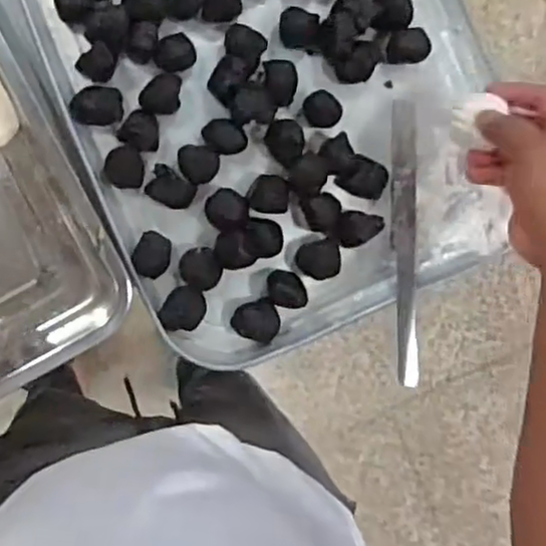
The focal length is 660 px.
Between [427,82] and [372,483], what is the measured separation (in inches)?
44.27

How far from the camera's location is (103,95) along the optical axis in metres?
0.516

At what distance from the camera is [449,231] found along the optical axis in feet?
1.992

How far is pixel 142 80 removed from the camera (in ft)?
1.720

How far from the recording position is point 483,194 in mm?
614

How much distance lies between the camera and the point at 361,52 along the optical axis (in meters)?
0.551

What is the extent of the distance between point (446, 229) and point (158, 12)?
1.009 feet

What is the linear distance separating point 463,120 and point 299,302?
0.619ft

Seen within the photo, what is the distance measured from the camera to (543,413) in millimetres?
470

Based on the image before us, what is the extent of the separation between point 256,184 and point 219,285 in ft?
0.298

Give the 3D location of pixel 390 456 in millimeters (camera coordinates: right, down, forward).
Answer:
(230, 369, 1556)

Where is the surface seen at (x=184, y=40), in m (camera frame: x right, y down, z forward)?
(-0.073, -0.195, 0.526)

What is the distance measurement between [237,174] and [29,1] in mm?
232

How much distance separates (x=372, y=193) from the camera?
0.566m

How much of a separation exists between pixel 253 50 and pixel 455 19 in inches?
7.69

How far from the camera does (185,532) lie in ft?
1.171

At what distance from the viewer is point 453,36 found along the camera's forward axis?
23.67 inches

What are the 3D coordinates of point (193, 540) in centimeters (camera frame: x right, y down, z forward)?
(-4.3, 12.9, 35.2)
